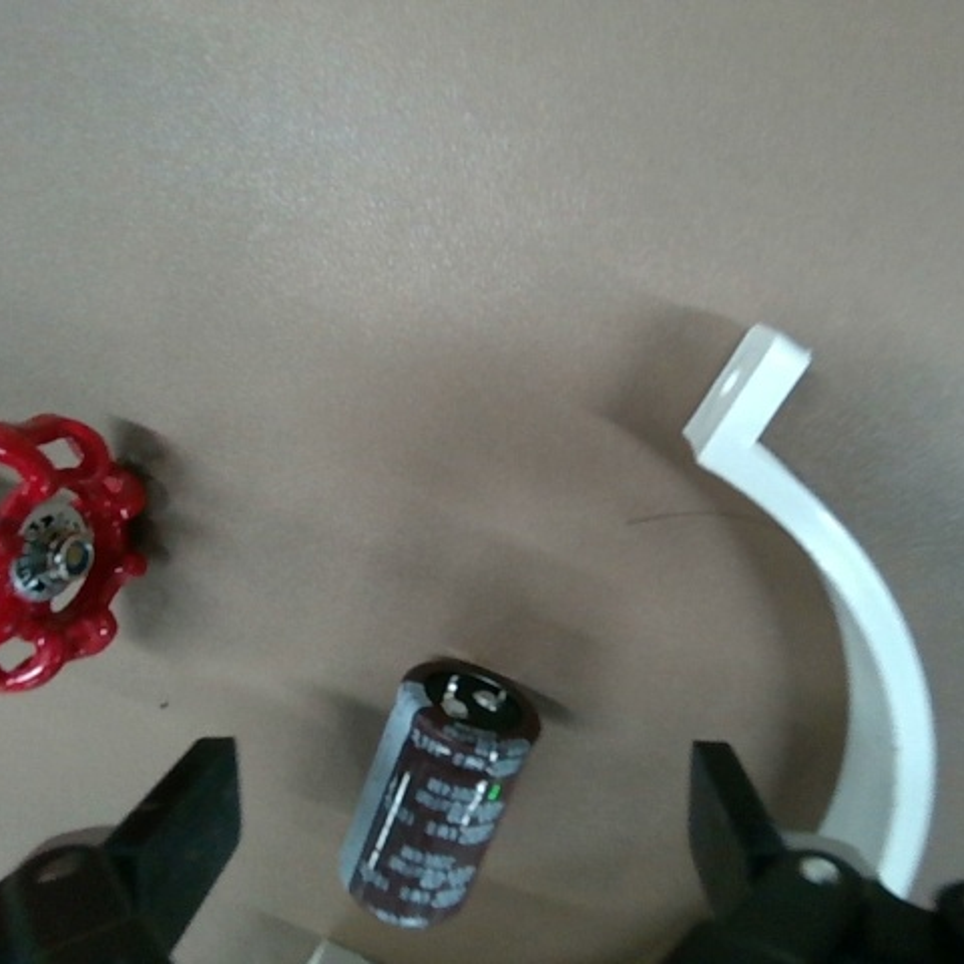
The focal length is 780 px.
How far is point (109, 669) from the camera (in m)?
0.175
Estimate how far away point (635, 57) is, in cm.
14.1
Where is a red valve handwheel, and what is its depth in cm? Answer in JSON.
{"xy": [17, 553], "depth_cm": 12.8}
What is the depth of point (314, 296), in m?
0.154
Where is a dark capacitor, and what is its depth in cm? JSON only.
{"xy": [440, 792], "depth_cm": 15.3}
